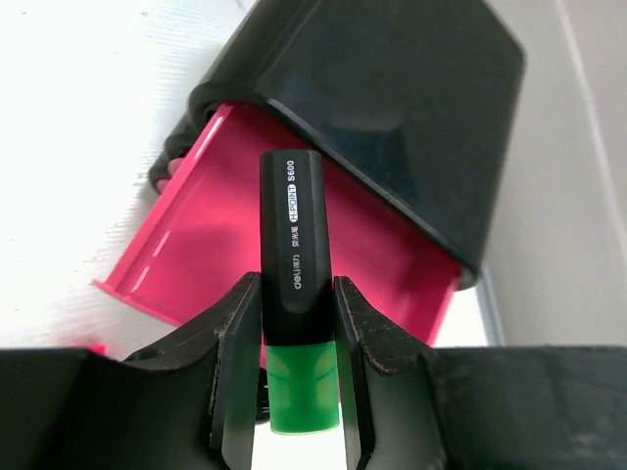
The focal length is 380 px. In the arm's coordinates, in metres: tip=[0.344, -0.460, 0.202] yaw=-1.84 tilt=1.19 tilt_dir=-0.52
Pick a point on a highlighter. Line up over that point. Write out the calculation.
Highlighter: at (297, 284)
Where the gripper would land: (301, 282)
Error right in the picture ≈ -0.009 m
Error up in the picture ≈ -0.002 m
Picture right, in the arm's axes = (cos(yaw), sin(yaw)) = (cos(-1.84), sin(-1.84)) = (-0.266, -0.964)
Picture up, in the arm's axes = (-sin(yaw), cos(yaw)) = (0.964, -0.266)
Move = error right · picture right + error up · picture up = -0.009 · (-0.266, -0.964) + (-0.002) · (0.964, -0.266) = (0.000, 0.009) m
Target = tip + move = (0.344, -0.460) + (0.000, 0.009) = (0.344, -0.451) m
Distance to move = √(0.000² + 0.009²) = 0.009 m
Lined up before the move (within 0.02 m)? 0.009 < 0.02, so yes
